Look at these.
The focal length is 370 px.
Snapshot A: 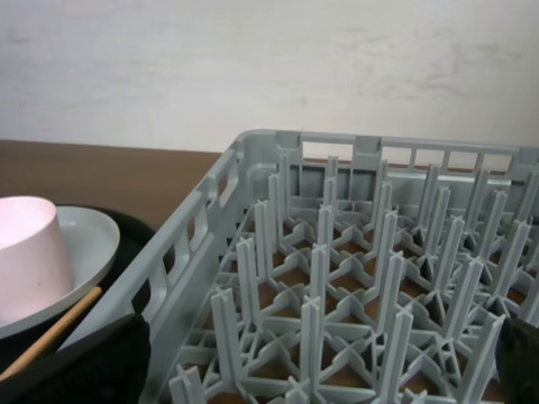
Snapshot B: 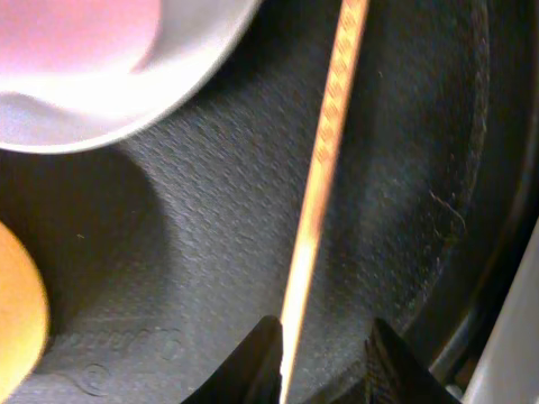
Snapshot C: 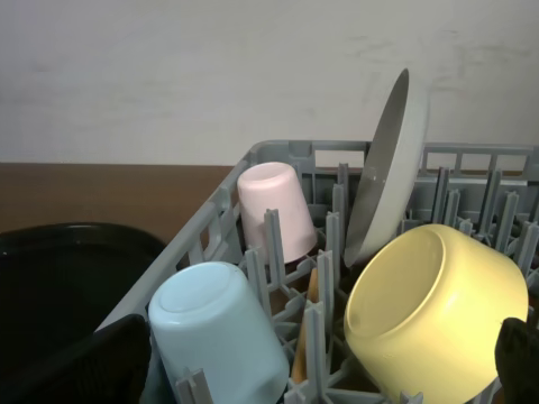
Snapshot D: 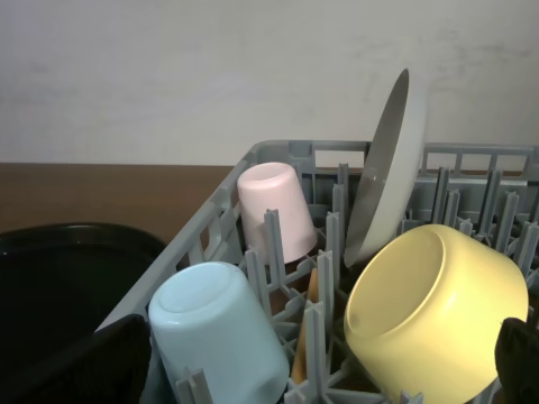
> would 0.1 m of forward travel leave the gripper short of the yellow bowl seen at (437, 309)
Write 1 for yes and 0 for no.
0
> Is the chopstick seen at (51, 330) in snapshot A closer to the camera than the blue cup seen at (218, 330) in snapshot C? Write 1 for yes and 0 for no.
0
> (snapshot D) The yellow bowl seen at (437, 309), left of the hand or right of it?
right
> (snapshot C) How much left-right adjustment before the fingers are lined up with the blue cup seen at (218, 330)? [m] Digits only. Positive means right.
-0.055
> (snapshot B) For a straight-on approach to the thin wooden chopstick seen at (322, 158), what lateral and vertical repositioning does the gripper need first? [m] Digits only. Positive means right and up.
(+0.000, +0.031)
